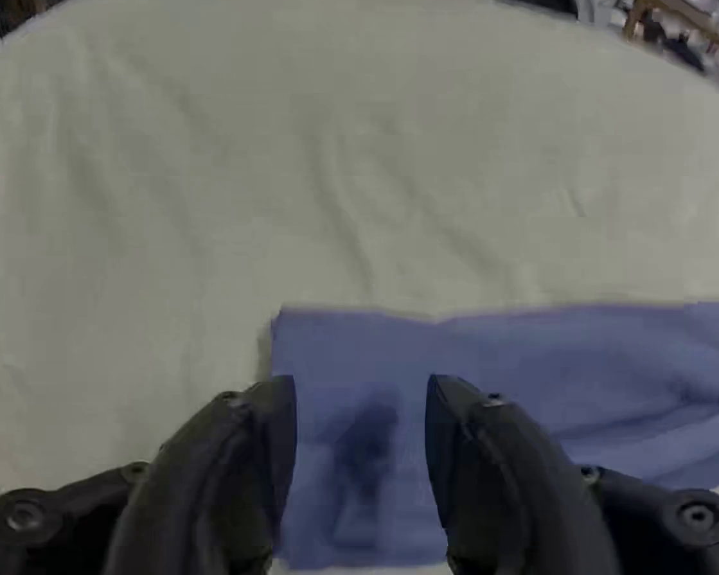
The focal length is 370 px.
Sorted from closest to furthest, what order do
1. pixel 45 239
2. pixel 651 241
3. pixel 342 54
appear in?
pixel 45 239
pixel 651 241
pixel 342 54

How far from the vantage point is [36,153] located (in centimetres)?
22.9

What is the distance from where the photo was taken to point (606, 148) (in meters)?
0.32

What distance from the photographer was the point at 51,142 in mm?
238

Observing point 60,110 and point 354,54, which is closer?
point 60,110

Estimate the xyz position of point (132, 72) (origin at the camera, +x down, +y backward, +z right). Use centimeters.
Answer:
(-23.0, -30.9, -26.0)

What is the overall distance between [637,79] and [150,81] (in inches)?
32.81

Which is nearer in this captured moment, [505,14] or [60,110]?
[60,110]

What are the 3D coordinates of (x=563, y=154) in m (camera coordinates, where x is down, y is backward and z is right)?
(-0.121, -0.302, 0.199)

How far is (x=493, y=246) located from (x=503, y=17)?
67.2 cm

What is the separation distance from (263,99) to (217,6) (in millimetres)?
373

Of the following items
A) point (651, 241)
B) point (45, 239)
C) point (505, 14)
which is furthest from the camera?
point (505, 14)

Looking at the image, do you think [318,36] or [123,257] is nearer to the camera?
[123,257]

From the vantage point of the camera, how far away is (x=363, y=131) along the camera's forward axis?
11.12 inches

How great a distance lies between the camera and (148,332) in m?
0.18

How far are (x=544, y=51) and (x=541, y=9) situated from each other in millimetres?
777

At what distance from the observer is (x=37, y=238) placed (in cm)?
19.0

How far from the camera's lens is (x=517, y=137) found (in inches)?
12.03

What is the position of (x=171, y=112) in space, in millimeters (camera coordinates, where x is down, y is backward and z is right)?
(-151, -273, -171)

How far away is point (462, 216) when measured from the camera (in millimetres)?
243

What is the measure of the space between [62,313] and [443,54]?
1.602 feet

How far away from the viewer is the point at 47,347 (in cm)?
15.9

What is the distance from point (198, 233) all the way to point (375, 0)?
2.042 feet
